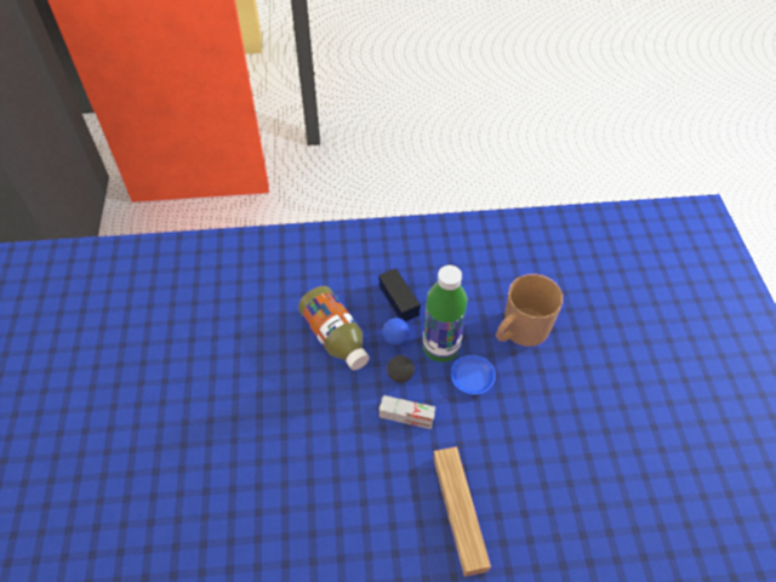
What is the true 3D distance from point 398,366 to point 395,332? Approx. 6 cm.
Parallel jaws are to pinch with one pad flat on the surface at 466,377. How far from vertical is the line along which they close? Approx. 0°.
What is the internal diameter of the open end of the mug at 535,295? Approx. 7 cm.
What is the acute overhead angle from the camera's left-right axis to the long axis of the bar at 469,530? Approx. 78°.
